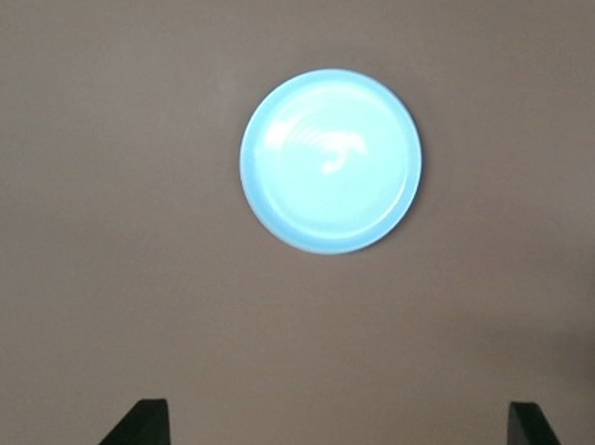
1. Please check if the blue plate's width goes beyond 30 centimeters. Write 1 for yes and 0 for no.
0
